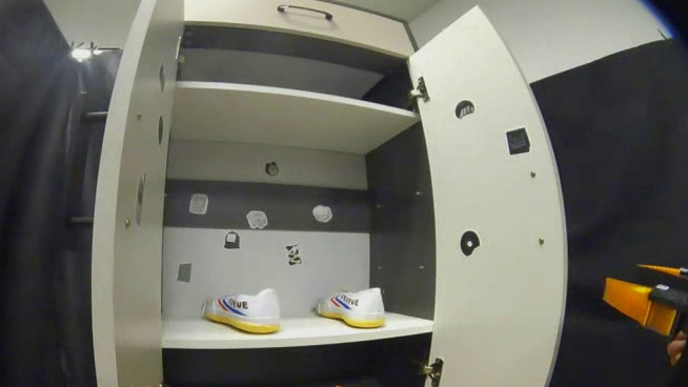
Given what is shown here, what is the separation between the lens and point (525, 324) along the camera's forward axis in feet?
1.232

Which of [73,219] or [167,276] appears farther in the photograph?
[73,219]

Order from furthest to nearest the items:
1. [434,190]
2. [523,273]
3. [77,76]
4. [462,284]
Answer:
[77,76] > [434,190] > [462,284] > [523,273]

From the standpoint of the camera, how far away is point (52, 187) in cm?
69.2

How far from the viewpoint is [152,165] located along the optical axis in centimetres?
29.7

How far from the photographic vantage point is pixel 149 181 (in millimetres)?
290

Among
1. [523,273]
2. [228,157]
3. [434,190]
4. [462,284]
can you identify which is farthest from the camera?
[228,157]

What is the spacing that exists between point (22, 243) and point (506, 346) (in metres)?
1.032

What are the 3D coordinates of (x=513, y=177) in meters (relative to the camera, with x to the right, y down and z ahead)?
(0.244, -0.035, 0.434)

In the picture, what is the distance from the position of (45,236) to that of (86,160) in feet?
0.985

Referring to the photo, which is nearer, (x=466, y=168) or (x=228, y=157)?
(x=466, y=168)

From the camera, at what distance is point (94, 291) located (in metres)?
0.148

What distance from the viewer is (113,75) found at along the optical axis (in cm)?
91.0

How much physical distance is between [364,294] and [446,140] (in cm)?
33.0

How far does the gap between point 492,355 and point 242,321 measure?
0.383 metres

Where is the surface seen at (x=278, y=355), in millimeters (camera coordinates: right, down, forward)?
(-128, 405, 651)

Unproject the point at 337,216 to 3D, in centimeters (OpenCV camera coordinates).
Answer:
(-1.6, 6.0, 79.8)

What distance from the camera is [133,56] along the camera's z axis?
0.196m

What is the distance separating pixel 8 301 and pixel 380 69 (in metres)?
1.049

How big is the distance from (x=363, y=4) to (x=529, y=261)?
663 millimetres

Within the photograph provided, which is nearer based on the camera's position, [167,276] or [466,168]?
[466,168]

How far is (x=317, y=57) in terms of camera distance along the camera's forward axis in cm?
65.5

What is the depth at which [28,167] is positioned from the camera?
0.576m
